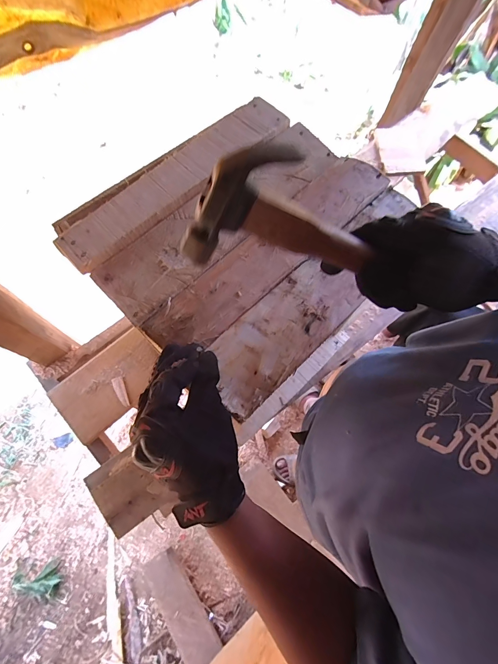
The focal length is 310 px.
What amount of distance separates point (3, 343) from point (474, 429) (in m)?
0.801

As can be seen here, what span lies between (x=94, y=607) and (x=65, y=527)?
0.346 metres

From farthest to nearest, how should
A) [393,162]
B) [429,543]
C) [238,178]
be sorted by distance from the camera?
[393,162] → [429,543] → [238,178]

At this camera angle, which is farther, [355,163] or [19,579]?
[19,579]

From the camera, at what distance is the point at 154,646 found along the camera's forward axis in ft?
3.645

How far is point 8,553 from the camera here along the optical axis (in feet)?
4.209

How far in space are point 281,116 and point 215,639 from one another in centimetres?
152.4

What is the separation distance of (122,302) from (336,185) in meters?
0.327

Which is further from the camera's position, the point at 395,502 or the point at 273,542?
the point at 273,542

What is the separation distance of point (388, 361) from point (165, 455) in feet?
0.963

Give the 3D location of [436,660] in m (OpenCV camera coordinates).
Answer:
(0.109, 0.191, 0.181)

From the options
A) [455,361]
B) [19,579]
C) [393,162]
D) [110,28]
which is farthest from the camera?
[19,579]

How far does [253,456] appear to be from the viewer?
4.271 feet

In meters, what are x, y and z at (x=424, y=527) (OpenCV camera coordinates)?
(0.119, 0.133, 0.212)

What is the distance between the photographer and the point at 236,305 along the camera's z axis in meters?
0.380

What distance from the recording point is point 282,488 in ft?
4.210

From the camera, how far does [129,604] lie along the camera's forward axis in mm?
1164

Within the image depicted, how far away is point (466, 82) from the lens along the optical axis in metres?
1.380

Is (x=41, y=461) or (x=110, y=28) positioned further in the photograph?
(x=41, y=461)

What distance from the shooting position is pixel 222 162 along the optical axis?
187 millimetres

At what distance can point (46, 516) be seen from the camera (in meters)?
1.391

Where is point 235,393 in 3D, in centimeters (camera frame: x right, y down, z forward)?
(-1.5, 6.7, 33.7)

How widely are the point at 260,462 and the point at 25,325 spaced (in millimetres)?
990
